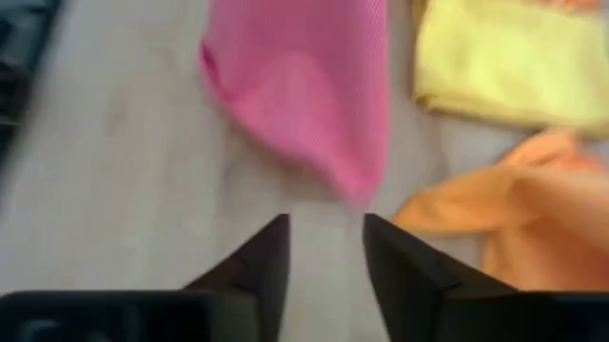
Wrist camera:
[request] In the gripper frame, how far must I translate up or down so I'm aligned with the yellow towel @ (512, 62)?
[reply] 5.2cm up
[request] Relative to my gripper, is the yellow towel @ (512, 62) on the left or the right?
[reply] Right
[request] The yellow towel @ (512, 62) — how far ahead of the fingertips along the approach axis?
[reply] 21.5cm
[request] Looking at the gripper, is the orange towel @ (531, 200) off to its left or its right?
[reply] Right
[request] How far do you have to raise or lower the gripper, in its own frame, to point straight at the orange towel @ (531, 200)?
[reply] 3.3cm down
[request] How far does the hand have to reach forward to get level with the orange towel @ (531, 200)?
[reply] 8.8cm
